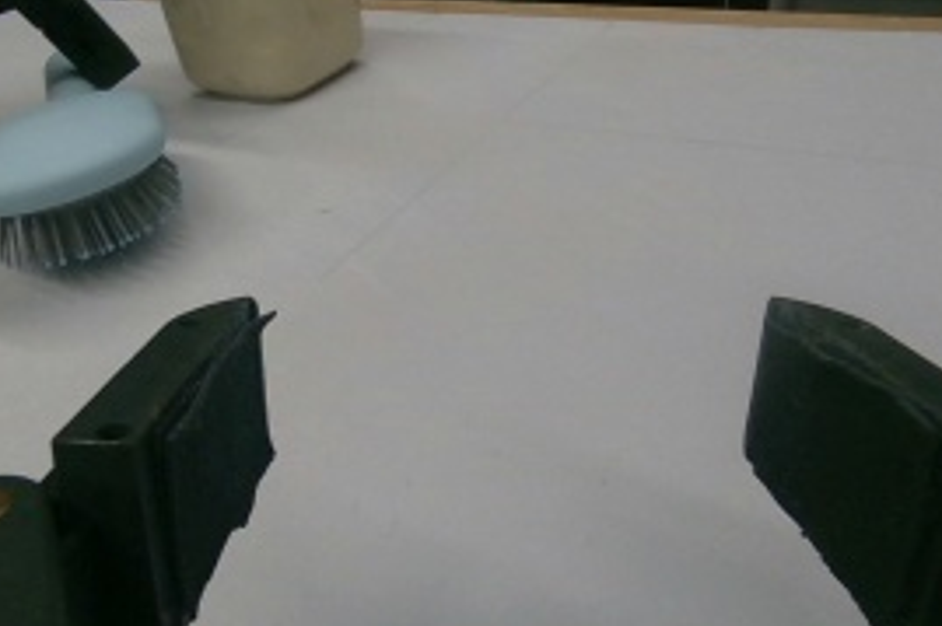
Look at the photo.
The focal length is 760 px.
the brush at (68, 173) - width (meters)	0.08
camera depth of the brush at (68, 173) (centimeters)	24
